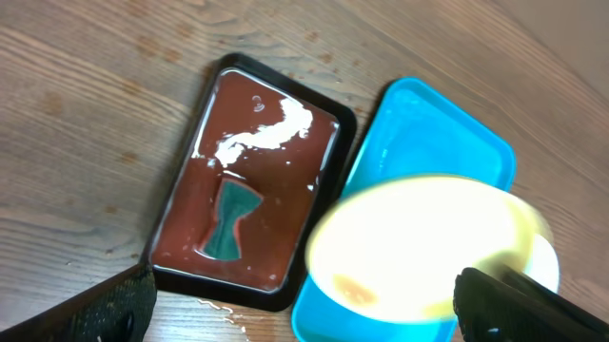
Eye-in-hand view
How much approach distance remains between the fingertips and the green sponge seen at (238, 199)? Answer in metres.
0.256 metres along the approach axis.
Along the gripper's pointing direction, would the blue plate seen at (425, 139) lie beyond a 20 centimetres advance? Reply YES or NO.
YES
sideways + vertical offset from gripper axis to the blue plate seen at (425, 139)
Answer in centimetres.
It's 18.7 centimetres right and 9.4 centimetres down in the gripper's frame.
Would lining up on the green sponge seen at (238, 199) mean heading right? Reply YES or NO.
NO
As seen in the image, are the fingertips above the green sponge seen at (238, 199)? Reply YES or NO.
NO.
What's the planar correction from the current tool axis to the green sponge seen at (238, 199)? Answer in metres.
It's 0.083 metres left and 0.127 metres down.
